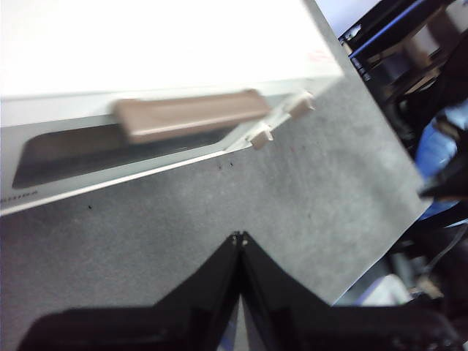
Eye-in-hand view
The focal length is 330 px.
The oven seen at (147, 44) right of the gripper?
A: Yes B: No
B
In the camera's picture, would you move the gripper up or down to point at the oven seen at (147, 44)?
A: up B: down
A
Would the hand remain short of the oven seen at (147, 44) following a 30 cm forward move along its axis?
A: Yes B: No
B
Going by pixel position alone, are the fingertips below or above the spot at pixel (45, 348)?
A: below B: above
B
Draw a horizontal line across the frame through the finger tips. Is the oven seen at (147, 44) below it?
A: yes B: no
B
